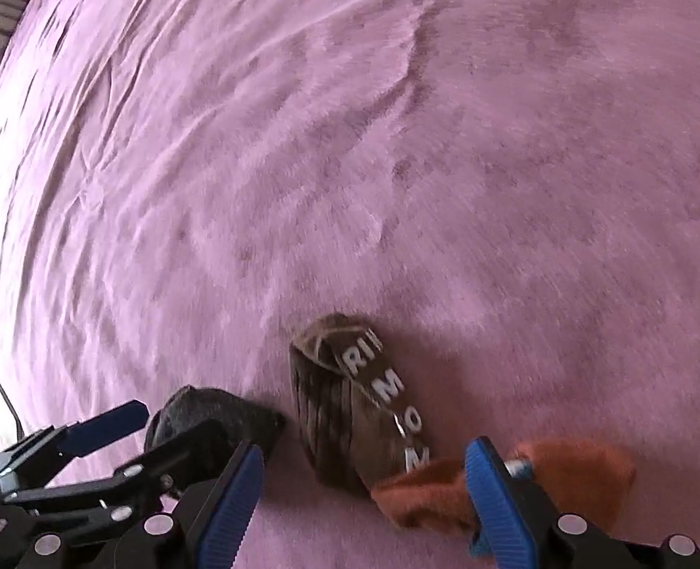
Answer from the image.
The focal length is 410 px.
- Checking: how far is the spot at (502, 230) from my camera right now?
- Close to 15cm.
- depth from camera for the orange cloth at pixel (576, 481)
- The orange cloth at pixel (576, 481) sits about 10cm away.
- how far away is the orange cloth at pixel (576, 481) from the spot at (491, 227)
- ~10cm
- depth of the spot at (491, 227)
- About 15cm.
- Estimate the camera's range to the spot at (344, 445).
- Depth: 16cm.
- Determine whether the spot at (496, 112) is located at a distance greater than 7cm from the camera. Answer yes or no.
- Yes
